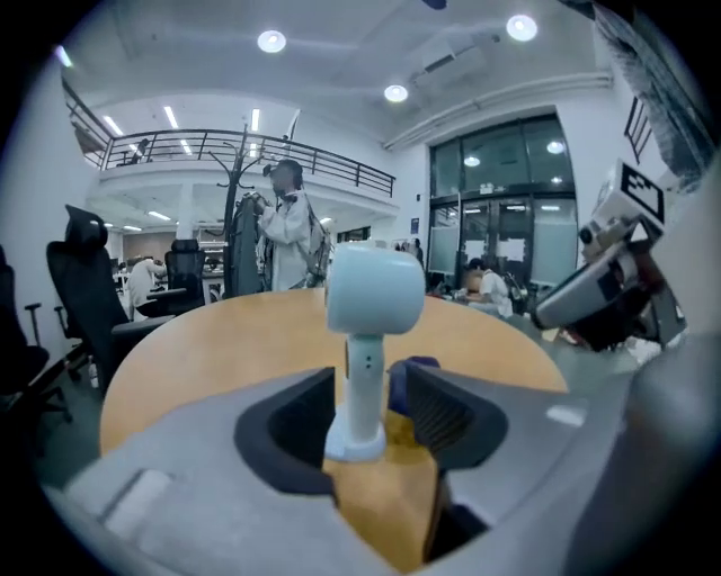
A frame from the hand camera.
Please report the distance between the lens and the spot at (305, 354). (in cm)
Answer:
I'd estimate 27.1 cm.
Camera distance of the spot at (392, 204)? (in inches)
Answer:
About 167.2 in.
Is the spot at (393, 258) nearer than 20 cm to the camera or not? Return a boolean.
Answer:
True
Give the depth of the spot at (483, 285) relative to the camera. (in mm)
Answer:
The camera is 1831 mm from the spot at (483, 285).
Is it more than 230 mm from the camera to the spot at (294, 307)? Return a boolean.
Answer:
True
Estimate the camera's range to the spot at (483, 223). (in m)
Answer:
Approximately 3.026 m.
